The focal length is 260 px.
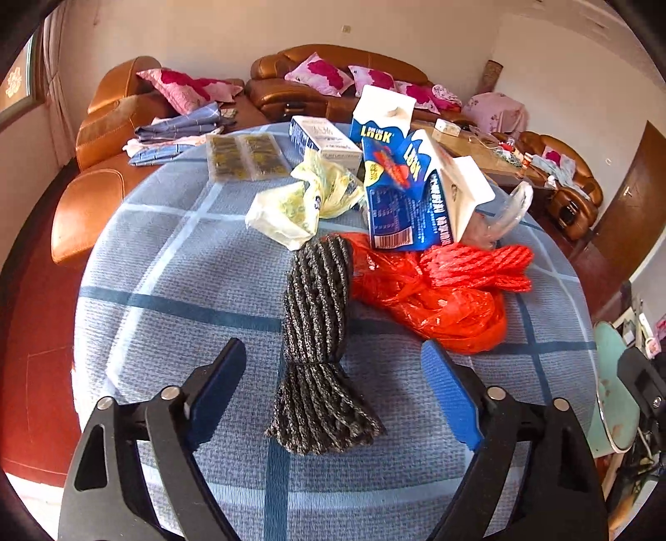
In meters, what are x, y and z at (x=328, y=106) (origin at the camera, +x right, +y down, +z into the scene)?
(-0.037, -1.197, 1.565)

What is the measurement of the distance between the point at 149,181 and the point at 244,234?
0.160 m

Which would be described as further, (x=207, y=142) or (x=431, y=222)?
(x=207, y=142)

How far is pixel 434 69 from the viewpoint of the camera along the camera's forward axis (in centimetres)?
234.7

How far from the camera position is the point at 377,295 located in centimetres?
16.5

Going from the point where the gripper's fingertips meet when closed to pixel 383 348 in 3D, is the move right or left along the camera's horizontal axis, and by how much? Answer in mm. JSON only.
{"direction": "right", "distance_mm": 31}

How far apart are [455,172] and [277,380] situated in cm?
17.7

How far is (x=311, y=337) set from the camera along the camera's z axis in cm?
12.3

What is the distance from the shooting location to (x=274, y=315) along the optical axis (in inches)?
6.32

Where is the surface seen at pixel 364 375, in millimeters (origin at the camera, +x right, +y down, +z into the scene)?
(18, 58, 139)

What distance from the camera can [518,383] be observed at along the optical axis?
0.145 m

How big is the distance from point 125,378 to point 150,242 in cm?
11.6

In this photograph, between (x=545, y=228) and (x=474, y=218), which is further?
(x=545, y=228)

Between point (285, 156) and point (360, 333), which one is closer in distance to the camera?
point (360, 333)

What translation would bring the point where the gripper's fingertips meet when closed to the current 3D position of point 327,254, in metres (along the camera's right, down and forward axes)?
(-0.003, -0.046, 0.018)

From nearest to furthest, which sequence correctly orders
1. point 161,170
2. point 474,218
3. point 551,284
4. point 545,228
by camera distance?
point 474,218, point 551,284, point 161,170, point 545,228

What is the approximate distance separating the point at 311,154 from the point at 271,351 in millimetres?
182

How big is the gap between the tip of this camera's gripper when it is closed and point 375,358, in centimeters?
3.3

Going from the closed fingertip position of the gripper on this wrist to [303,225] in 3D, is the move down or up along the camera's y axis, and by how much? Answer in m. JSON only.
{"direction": "up", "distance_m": 0.068}

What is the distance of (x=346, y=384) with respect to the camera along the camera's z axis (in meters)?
0.110

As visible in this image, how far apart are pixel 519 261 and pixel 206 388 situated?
0.761 ft

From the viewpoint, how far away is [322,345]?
0.393 feet

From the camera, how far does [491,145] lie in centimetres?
137.3

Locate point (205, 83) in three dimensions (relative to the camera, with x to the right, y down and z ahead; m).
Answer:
(-0.850, -1.261, 1.192)

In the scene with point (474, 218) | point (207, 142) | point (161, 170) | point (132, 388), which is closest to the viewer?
point (132, 388)

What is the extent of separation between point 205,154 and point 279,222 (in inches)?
7.99

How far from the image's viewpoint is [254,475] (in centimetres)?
9.0
